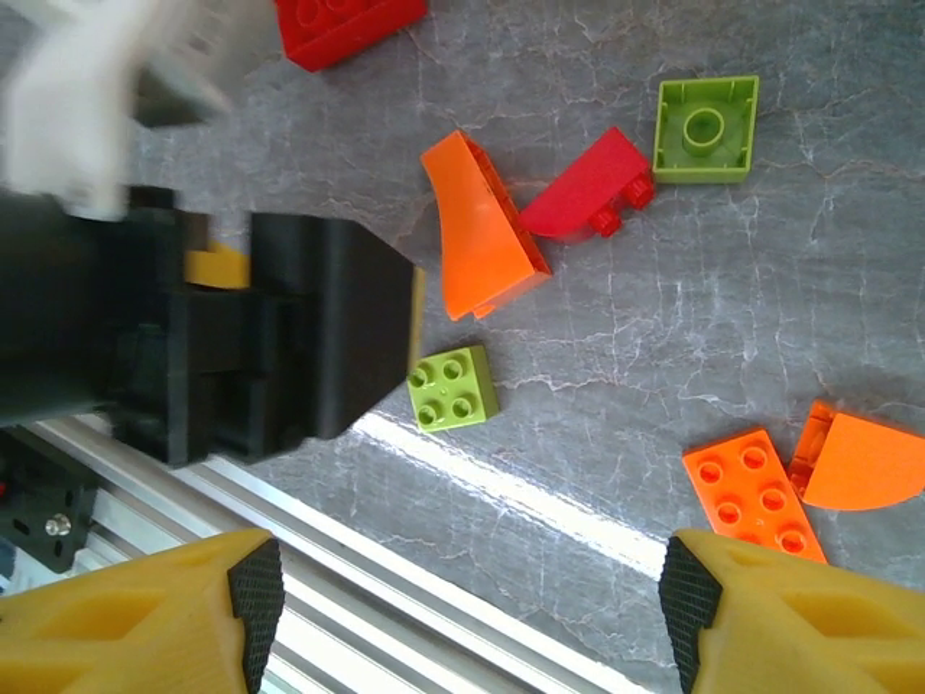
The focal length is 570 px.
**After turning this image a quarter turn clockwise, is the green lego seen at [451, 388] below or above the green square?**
Above

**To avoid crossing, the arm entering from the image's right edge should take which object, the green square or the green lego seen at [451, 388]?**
The green square

